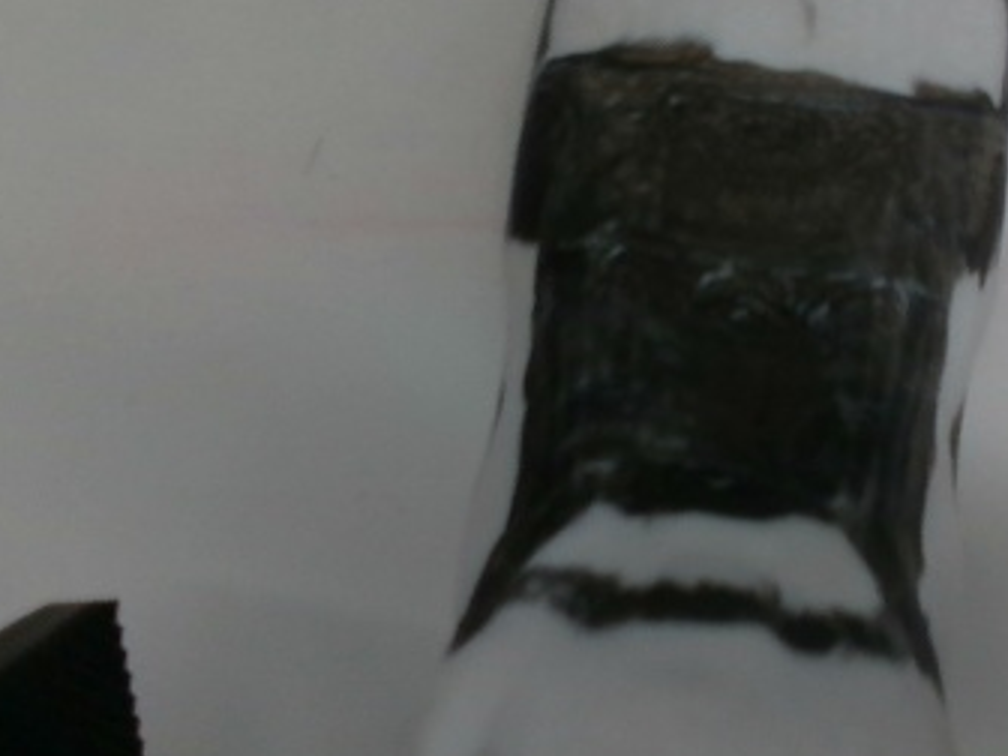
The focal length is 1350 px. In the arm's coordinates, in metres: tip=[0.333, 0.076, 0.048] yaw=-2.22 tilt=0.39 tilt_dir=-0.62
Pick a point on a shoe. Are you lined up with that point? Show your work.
Shoe: pixel (739, 301)
Spot straight below the gripper: (714, 699)
Error right in the picture ≈ 0.002 m
Error up in the picture ≈ 0.034 m
Picture right, in the arm's axes = (cos(yaw), sin(yaw)) = (cos(-2.22), sin(-2.22)) = (-0.605, -0.797)
Picture up, in the arm's axes = (-sin(yaw), cos(yaw)) = (0.797, -0.605)
Move = error right · picture right + error up · picture up = 0.002 · (-0.605, -0.797) + 0.034 · (0.797, -0.605) = (0.026, -0.022) m
Goal = tip + move = (0.333, 0.076) + (0.026, -0.022) = (0.359, 0.054) m
Distance to move = √(0.026² + (-0.022)²) = 0.034 m
Lined up (within 0.02 m)? 0.034 ≥ 0.02, so no
